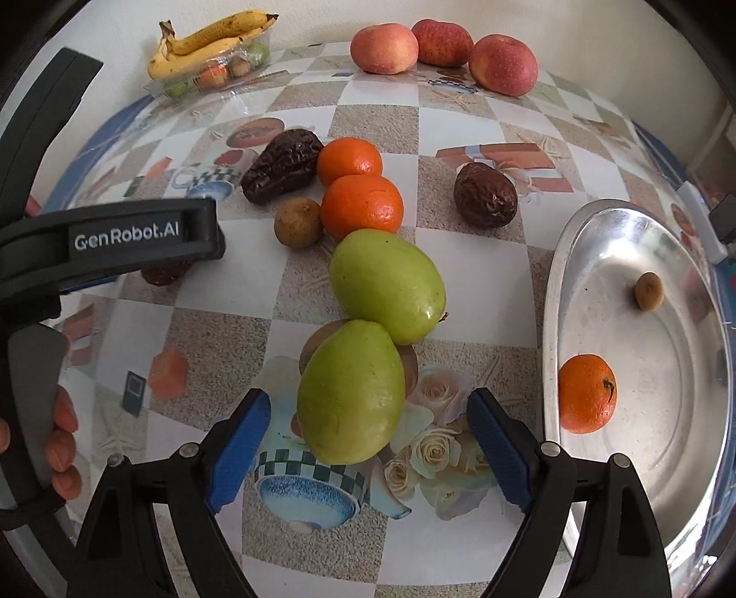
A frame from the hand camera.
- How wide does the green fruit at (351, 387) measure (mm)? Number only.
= 37
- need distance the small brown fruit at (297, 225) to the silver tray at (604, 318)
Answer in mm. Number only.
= 184
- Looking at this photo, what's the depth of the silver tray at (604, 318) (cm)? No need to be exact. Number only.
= 13
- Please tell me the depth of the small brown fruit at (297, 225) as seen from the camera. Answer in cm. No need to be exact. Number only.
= 13
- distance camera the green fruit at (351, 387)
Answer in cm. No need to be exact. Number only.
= 9
